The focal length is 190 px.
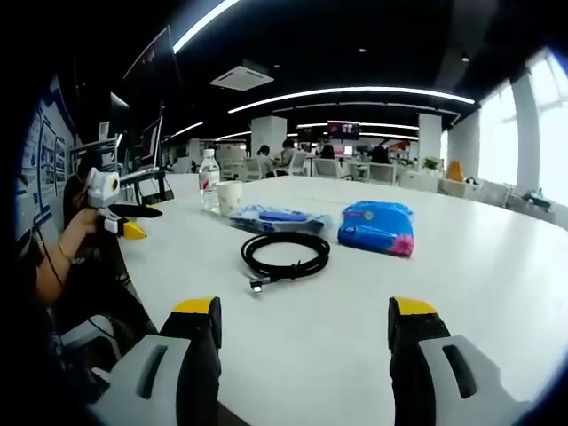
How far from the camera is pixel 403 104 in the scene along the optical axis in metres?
3.314

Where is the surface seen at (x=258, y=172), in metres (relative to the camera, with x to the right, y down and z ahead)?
(-0.784, -0.806, 3.335)

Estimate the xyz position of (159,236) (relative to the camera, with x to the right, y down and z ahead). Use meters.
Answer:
(-0.317, 0.045, 0.330)

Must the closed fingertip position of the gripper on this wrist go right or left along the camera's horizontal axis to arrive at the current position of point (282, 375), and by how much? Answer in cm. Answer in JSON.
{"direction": "left", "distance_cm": 2.5}

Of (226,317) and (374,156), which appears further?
(374,156)

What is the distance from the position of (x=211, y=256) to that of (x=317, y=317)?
7.75 inches

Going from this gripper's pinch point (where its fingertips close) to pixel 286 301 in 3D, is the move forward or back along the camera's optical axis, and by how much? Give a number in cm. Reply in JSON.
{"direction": "forward", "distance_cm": 6.3}

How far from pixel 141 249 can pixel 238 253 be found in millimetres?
212

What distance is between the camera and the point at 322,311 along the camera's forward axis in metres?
0.176

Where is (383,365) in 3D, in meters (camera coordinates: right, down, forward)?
(0.067, 0.121, 0.106)

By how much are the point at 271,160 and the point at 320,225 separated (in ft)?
10.477

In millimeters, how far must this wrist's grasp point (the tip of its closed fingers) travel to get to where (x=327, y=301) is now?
76

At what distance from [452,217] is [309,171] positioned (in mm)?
2732

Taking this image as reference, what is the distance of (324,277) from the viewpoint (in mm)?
233

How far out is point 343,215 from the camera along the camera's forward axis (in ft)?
1.067

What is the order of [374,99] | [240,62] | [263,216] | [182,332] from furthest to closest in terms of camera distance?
1. [374,99]
2. [240,62]
3. [263,216]
4. [182,332]

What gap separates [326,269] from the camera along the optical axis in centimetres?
25.1

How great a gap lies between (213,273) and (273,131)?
4705 millimetres

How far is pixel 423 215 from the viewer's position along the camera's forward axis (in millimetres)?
491

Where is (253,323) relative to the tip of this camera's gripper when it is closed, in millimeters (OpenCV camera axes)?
(-58, 48, 29)

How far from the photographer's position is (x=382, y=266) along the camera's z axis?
0.252 metres

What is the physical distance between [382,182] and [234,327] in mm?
2518

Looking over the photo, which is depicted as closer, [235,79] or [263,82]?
[235,79]

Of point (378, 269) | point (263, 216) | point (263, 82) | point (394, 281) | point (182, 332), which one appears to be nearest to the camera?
point (182, 332)

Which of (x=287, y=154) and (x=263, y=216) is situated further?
(x=287, y=154)

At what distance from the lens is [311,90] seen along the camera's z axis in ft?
10.702

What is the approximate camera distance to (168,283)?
194 mm
